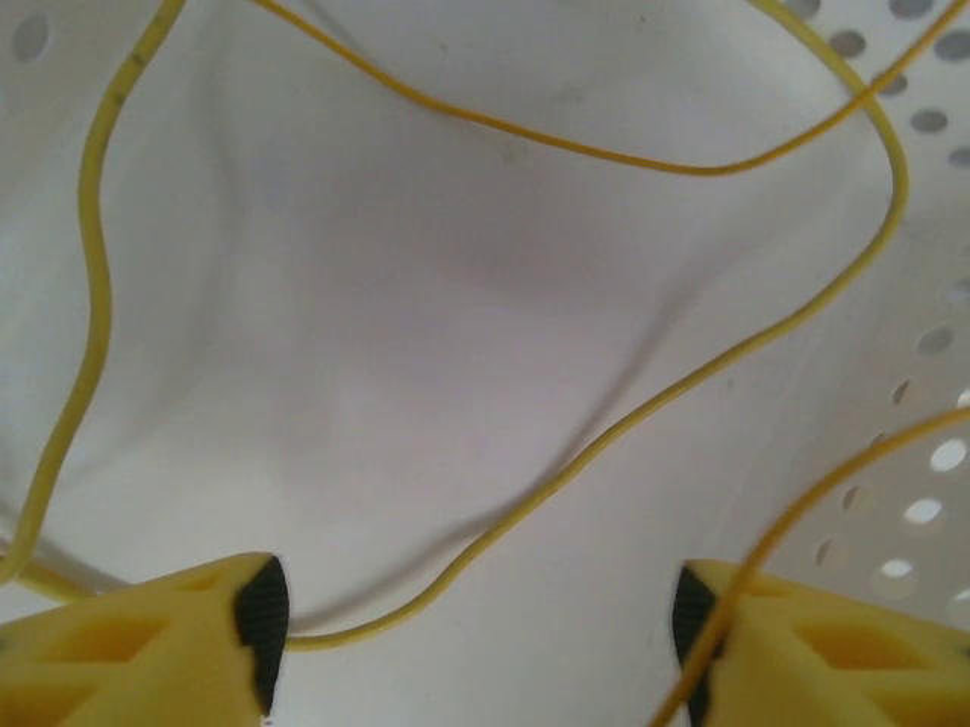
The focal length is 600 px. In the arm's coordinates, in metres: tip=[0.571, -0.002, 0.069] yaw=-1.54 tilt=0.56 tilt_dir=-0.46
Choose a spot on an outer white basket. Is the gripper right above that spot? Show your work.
Outer white basket: pixel (388, 303)
Spot straight below the gripper: (423, 523)
Gap right in the image: about -0.008 m
Gap up in the image: about 0.050 m
Image right, in the arm's axes = (cos(yaw), sin(yaw)) = (cos(-1.54), sin(-1.54)) = (0.031, -1.000)
Image up, in the arm's axes = (-sin(yaw), cos(yaw)) = (1.000, 0.031)
Move = gap right * image right + gap up * image up = -0.008 * (0.031, -1.000) + 0.050 * (1.000, 0.031) = (0.050, 0.010) m
Goal = tip + move = (0.571, -0.002) + (0.050, 0.010) = (0.621, 0.008) m
Length of the move = sqrt(0.050^2 + 0.010^2) = 0.051 m
Lined up (within 0.02 m)? 0.051 >= 0.02, so no
